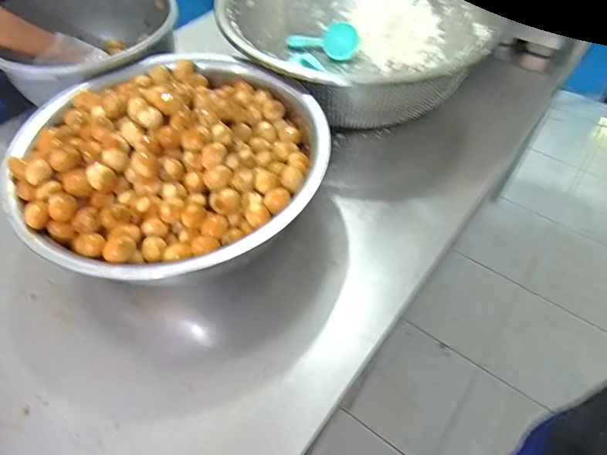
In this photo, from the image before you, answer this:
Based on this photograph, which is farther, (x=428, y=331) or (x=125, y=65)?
(x=428, y=331)

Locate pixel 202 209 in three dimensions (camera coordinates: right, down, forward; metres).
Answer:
(-0.165, -0.030, 0.722)

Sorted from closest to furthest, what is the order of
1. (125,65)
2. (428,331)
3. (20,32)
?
(125,65) < (20,32) < (428,331)

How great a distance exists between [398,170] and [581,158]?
1.695 m

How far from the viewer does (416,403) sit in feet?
4.706

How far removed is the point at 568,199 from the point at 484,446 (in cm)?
109.7

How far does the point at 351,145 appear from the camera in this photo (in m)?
1.033

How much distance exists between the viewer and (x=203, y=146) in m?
0.764

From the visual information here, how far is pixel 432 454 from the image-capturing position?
1.322 metres

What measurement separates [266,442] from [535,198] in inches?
66.69

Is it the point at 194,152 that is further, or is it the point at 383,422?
the point at 383,422

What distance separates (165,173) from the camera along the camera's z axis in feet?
2.400

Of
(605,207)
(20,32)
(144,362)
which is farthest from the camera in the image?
(605,207)

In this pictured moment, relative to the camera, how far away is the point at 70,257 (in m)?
0.640

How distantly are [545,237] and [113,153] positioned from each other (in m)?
1.772

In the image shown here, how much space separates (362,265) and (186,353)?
0.336 metres

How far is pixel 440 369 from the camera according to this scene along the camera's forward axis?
1522mm

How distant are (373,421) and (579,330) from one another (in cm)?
76.5

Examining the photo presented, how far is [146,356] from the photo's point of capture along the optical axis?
722mm

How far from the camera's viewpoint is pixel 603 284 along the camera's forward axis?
1.709m

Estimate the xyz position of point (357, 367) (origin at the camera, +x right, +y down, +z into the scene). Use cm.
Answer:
(8.5, 22.0, 69.1)

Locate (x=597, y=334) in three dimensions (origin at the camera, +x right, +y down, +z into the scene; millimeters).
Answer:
(973, 354, 1458)

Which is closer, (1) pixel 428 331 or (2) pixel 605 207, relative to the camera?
(1) pixel 428 331
